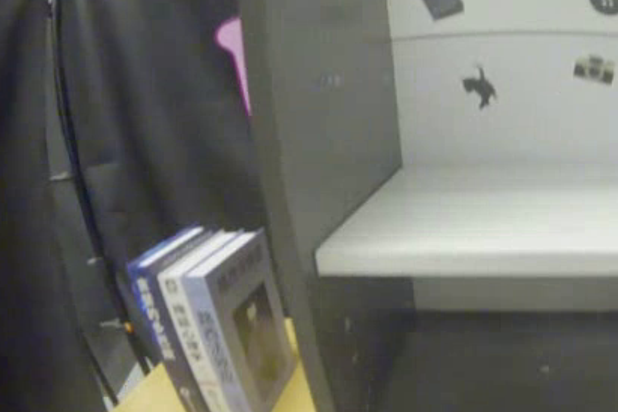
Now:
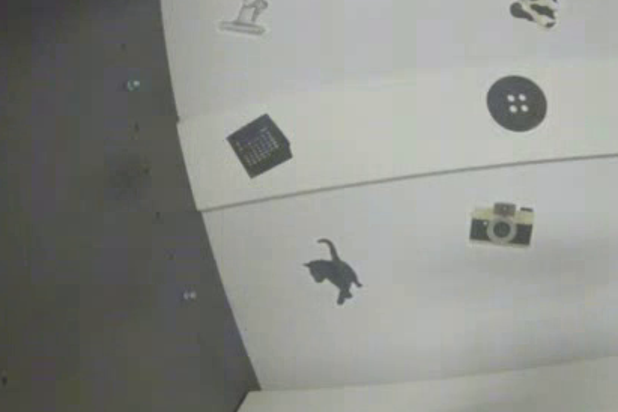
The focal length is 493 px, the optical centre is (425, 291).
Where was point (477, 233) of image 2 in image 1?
[578, 72]
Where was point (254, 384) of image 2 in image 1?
[402, 163]
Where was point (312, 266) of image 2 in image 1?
[465, 81]
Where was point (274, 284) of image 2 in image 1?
[436, 92]
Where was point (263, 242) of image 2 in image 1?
[434, 63]
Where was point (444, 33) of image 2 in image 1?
out of view
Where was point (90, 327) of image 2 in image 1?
[352, 54]
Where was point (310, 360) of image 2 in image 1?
[453, 146]
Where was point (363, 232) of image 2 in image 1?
[503, 63]
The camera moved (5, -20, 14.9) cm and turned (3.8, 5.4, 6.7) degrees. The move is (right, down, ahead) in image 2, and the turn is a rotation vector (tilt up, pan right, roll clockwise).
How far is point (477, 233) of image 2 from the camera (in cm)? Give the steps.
Match in image 1: (578, 72)
Lens distortion: too large to triangulate
Depth by eye ≈ 33.2 cm
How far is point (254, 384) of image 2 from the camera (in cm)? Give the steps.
Match in image 1: (402, 163)
Lens distortion: too large to triangulate
Depth by eye ≈ 37.7 cm
